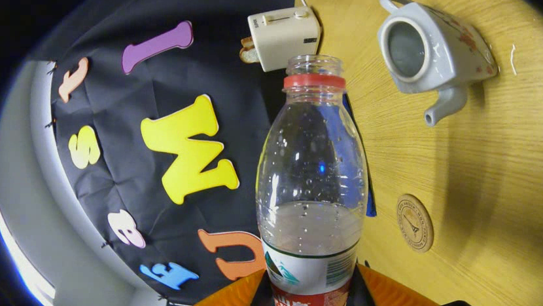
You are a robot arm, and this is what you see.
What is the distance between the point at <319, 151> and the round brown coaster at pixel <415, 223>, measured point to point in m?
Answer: 0.285
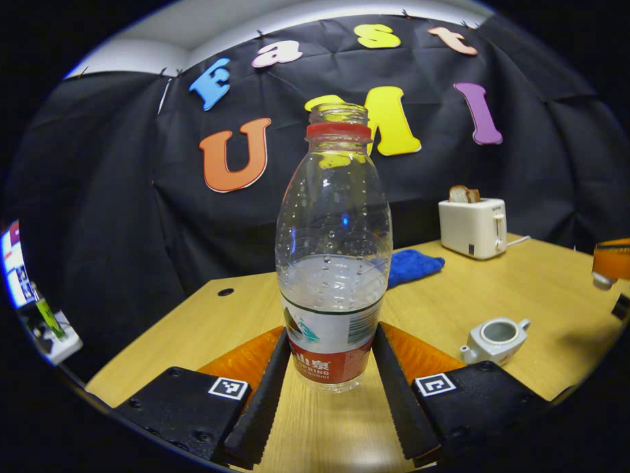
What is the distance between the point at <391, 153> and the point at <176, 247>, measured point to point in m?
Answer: 0.794
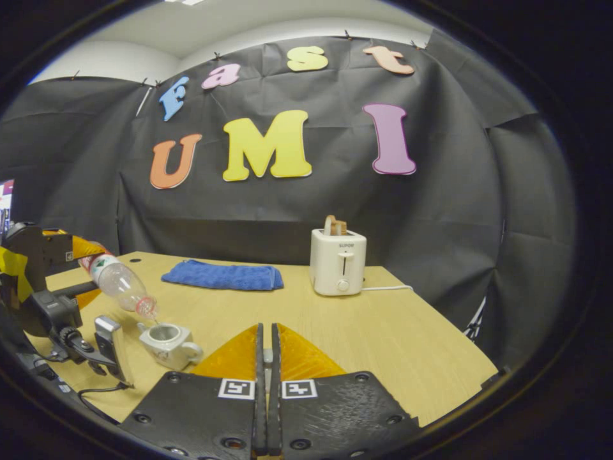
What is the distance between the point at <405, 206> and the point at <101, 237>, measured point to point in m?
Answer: 1.676
